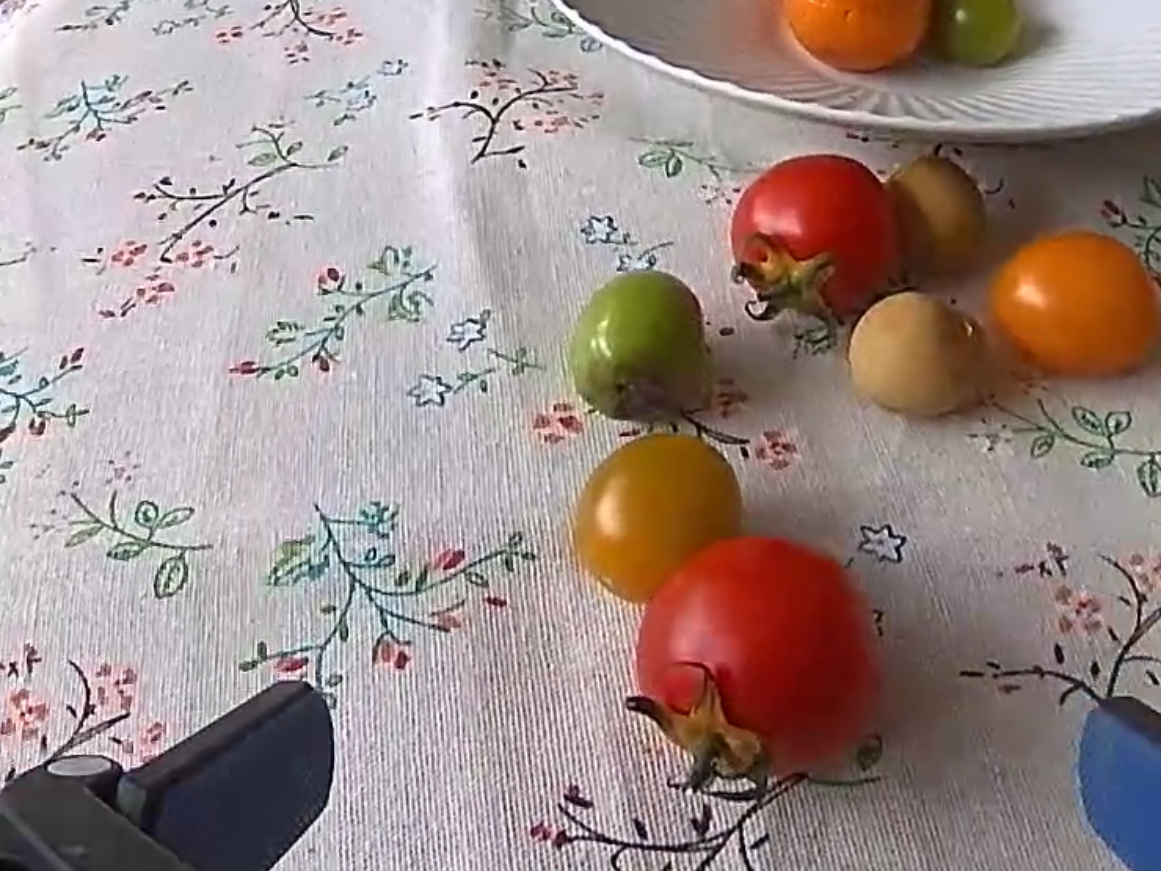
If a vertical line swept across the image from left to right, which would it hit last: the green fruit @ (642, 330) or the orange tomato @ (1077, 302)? the orange tomato
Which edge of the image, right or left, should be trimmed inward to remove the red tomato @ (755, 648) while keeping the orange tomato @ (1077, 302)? left
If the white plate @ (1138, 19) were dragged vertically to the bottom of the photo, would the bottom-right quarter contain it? yes
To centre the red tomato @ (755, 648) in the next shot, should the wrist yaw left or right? right
